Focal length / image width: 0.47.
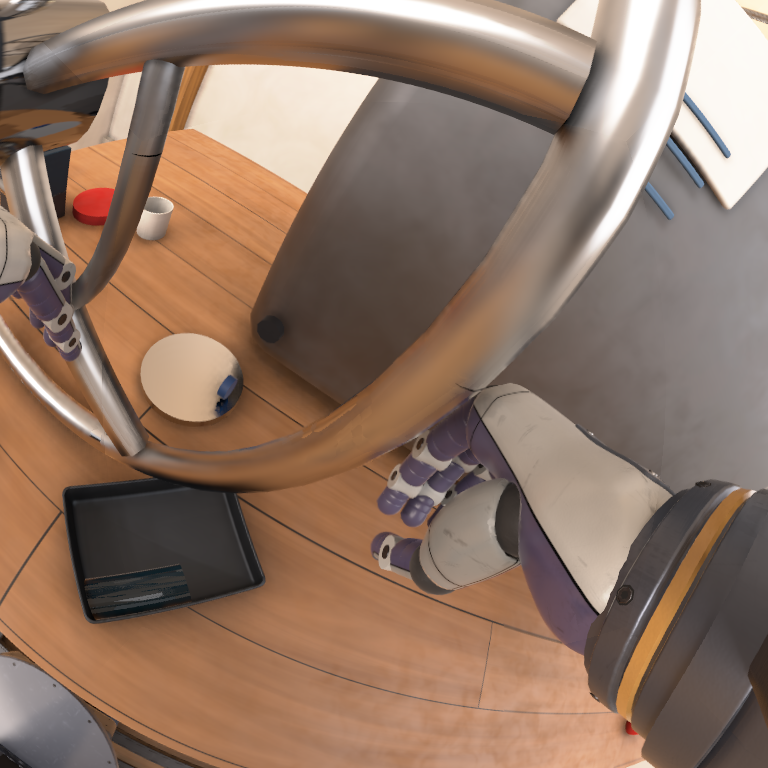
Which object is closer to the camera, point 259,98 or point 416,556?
point 416,556

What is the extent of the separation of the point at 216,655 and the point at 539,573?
12.61 inches

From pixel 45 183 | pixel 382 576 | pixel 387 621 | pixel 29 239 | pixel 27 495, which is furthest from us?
pixel 382 576

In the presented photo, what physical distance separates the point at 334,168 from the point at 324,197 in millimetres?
31

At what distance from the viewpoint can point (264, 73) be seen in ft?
4.544

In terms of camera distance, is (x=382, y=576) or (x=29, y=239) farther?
(x=382, y=576)

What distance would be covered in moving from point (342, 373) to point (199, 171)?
2.229ft

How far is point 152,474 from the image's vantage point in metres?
0.231

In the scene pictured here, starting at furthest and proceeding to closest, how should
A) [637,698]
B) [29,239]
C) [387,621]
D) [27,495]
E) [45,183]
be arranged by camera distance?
[387,621] → [27,495] → [45,183] → [29,239] → [637,698]

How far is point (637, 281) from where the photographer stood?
0.269 metres

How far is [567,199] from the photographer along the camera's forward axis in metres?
0.070

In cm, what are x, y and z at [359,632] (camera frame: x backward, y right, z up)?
(-32.0, -2.6, -26.6)

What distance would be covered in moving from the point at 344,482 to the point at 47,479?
343 mm

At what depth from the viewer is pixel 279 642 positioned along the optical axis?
273 millimetres

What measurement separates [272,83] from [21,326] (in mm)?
1964

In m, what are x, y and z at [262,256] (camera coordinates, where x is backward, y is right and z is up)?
(-0.611, -0.225, 0.236)

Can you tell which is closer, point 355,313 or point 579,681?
point 355,313

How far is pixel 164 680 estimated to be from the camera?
0.629ft

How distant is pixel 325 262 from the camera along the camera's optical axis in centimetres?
34.7

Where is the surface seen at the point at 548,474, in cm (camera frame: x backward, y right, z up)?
(-8.1, 4.1, -2.3)

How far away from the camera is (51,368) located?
283 millimetres

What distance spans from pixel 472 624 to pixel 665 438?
350 millimetres

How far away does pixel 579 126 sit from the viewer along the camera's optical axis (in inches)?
2.38
